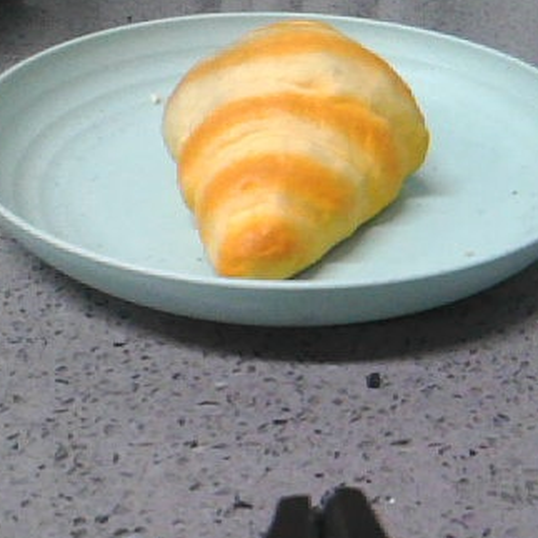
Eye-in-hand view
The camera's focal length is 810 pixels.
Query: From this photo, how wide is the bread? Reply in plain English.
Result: The physical width of the bread comes out to 76 mm.
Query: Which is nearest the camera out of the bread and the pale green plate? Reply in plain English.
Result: Weighing the bread against the pale green plate for camera distance, the nearer is the bread.
